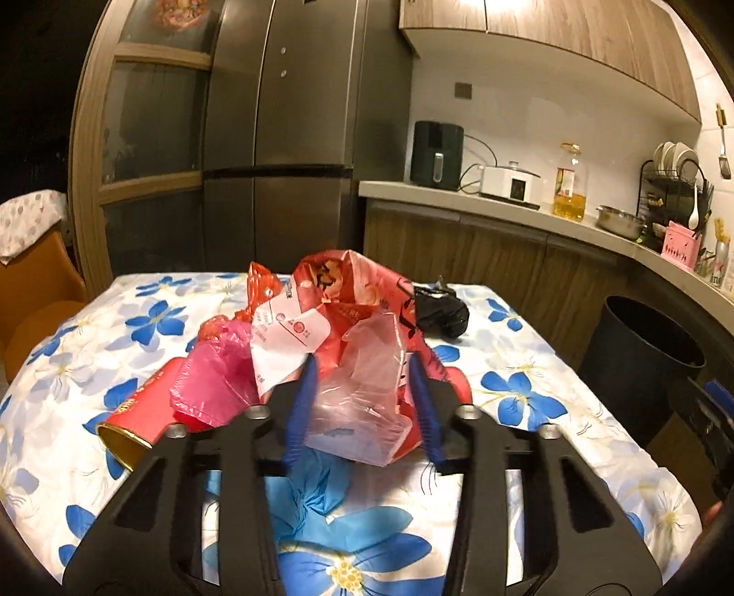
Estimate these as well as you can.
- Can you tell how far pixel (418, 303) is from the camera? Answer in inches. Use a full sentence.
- The camera is separated from pixel (418, 303) by 12.4 inches.
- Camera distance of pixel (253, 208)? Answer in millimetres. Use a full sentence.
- Measured from the camera, pixel (253, 208) is 935 millimetres away.
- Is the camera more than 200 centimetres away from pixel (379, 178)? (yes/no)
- No
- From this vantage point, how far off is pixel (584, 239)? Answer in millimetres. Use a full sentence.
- Relative to the camera, pixel (584, 239) sits at a depth of 652 millimetres.
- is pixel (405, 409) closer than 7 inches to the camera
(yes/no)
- Yes
